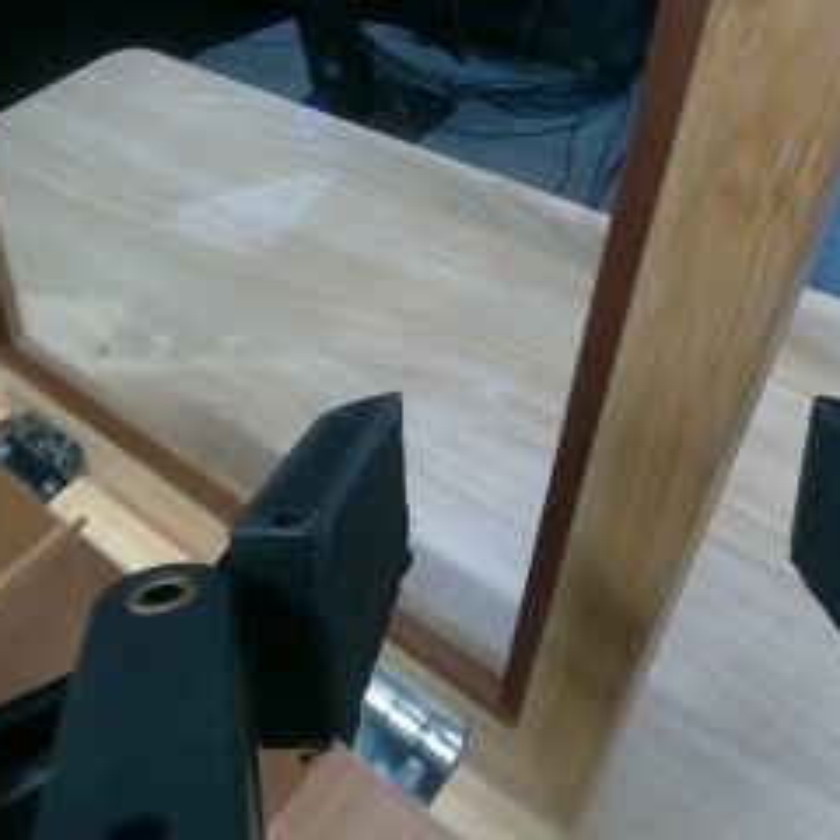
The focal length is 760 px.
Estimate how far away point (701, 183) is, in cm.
8.6
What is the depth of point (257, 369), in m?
0.33
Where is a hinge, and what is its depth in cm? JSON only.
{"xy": [36, 453], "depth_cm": 22.0}
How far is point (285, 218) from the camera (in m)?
0.40
